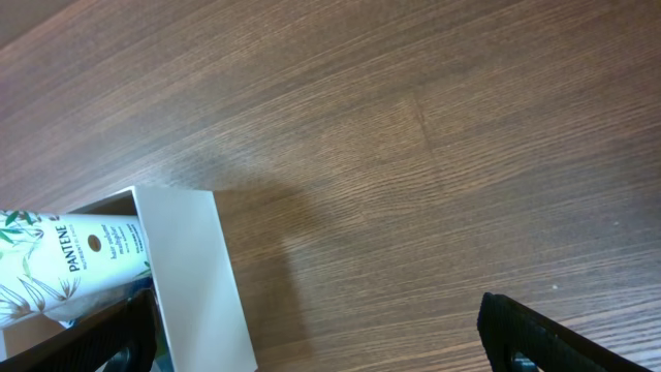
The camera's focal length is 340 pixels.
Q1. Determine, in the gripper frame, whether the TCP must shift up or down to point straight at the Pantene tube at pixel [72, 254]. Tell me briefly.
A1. It's down in the gripper's frame.

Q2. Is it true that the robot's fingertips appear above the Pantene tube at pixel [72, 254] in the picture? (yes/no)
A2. No.

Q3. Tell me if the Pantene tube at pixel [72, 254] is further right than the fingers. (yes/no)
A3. no

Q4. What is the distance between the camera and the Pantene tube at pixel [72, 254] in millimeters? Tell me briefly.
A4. Its depth is about 205 millimeters.

